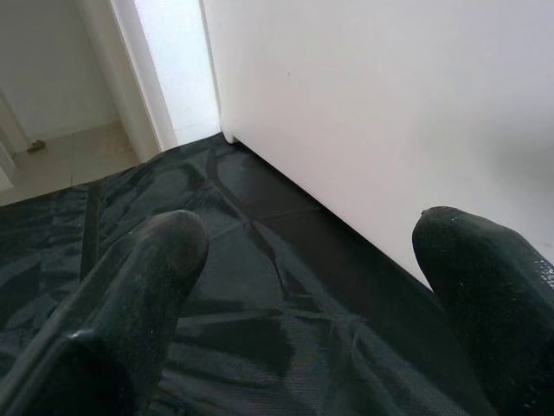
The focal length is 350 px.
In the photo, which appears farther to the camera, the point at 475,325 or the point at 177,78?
the point at 177,78

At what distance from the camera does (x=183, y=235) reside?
0.08 meters

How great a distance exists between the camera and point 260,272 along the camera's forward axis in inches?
10.88

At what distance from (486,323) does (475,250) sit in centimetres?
1.5

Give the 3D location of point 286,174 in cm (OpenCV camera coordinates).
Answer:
(0.8, -3.9, 42.0)

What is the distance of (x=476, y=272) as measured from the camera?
7.4 centimetres

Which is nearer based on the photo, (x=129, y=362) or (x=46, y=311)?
(x=129, y=362)

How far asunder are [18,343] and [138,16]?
41.9cm

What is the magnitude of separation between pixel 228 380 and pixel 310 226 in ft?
0.52

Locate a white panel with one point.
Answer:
(389, 113)

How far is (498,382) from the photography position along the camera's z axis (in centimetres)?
6.7

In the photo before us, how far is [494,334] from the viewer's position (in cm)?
6.8

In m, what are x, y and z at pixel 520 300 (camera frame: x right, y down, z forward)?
(0.043, 0.016, 0.062)

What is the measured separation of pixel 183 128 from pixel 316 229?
1.115 ft

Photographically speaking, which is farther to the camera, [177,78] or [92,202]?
[177,78]

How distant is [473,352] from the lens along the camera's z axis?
0.07 meters

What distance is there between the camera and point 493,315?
0.224 ft

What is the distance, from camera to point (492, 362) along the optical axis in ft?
0.23
